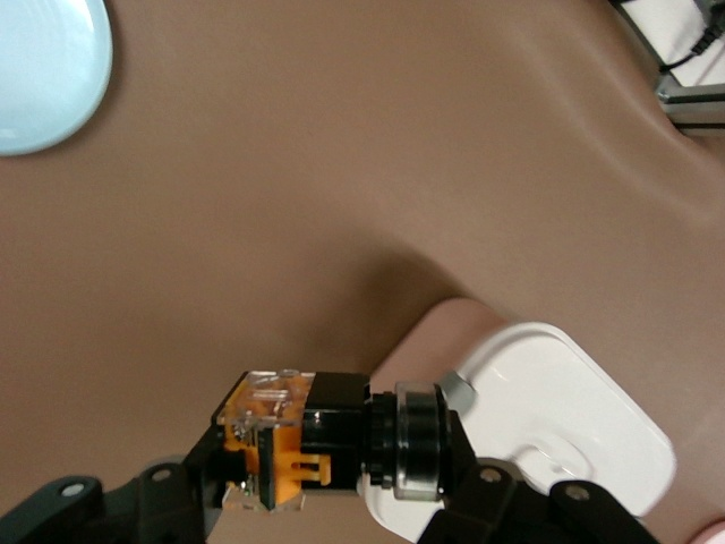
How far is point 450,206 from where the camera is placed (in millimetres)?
476

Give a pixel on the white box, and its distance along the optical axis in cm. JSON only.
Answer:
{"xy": [566, 421], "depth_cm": 41.2}

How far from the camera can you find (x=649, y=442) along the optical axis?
0.450 meters

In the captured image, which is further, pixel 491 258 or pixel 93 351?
pixel 491 258

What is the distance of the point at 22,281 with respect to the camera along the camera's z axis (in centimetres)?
38.7

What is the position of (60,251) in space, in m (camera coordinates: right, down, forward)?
(-0.272, -0.023, 0.388)

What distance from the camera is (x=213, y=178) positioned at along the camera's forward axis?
1.326ft

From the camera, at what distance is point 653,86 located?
49.6cm

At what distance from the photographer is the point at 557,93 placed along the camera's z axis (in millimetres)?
468

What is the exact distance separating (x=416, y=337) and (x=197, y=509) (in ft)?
1.286

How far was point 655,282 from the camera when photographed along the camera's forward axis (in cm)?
59.2

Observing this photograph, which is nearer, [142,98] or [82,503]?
[82,503]

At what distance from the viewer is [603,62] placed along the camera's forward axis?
18.52 inches

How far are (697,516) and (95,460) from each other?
3.234 ft

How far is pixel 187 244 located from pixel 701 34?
619 mm

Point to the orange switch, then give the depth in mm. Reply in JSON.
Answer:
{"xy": [329, 425], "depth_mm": 121}

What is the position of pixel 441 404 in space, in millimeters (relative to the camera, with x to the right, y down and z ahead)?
(23, 38, 132)

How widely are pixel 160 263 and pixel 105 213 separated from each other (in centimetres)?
6.3

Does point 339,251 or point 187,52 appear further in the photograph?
point 339,251
